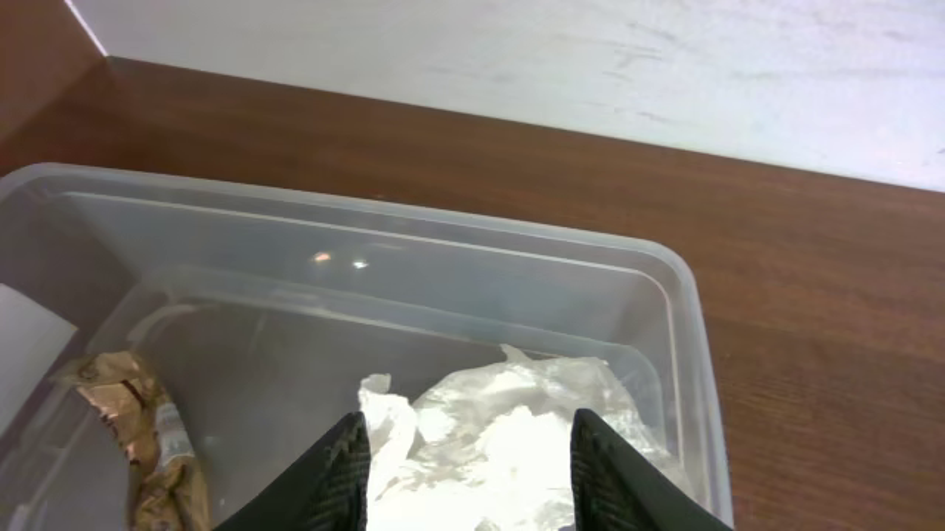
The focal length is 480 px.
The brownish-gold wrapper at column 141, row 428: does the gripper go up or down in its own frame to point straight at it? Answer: down
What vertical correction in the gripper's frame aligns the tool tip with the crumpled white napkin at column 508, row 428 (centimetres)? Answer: 7.3 centimetres down
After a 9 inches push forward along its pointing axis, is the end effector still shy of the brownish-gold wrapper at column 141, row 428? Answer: no
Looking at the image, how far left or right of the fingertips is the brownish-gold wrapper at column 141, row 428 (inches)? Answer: 6.7 inches left
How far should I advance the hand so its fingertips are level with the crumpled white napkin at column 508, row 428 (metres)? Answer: 0.075 metres
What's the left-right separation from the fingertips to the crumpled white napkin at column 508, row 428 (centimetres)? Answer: 1.5 centimetres right
